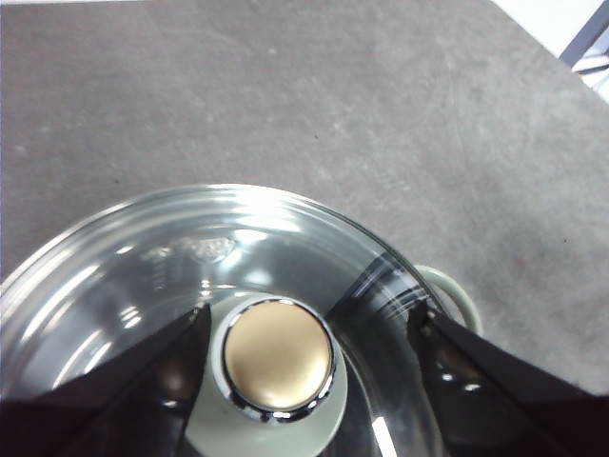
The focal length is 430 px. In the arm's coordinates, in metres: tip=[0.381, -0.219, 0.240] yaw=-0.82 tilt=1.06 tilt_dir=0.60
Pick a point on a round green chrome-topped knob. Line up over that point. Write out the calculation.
Round green chrome-topped knob: pixel (278, 355)
Going straight down, the gripper lands at: (291, 354)
Gap right in the image ≈ -0.004 m
Gap up in the image ≈ 0.000 m
Image right, in the arm's axes = (cos(yaw), sin(yaw)) = (cos(-0.82), sin(-0.82)) = (0.682, -0.731)
Image up, in the arm's axes = (-sin(yaw), cos(yaw)) = (0.731, 0.682)
Move = gap right × image right + gap up × image up = -0.004 × (0.682, -0.731) + 0.000 × (0.731, 0.682) = (-0.003, 0.003) m
New position = tip + move = (0.381, -0.219) + (-0.003, 0.003) = (0.378, -0.216) m
Length of the move = √((-0.003)² + 0.003²) = 0.004 m
Lined up to begin with (within 0.02 m)? 0.004 < 0.02, so yes
